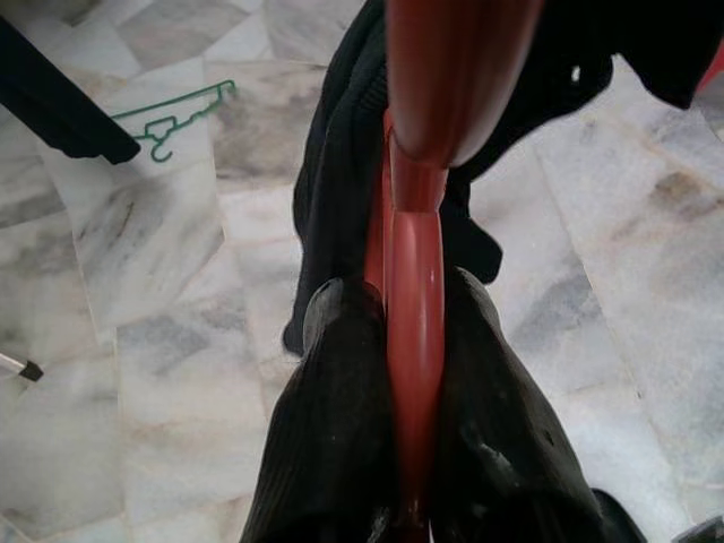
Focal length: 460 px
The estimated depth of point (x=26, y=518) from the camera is 30 in.
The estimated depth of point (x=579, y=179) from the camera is 33 in.
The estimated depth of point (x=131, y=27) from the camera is 43 in.
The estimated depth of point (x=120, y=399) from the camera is 32 in.
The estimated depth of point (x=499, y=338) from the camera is 3 in.
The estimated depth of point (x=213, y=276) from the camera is 33 in.
